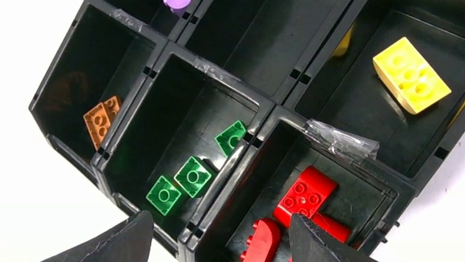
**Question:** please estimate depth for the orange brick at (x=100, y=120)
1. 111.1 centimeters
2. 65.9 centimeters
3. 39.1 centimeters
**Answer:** 3

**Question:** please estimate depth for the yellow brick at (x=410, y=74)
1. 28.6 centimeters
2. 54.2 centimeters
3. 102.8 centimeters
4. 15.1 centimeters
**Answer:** 1

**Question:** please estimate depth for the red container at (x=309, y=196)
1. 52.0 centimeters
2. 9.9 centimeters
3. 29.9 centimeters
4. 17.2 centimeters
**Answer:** 3

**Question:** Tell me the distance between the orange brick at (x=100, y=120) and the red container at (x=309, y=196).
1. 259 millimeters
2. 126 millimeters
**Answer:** 1

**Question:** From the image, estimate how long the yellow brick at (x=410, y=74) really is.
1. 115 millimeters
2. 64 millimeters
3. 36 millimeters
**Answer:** 2

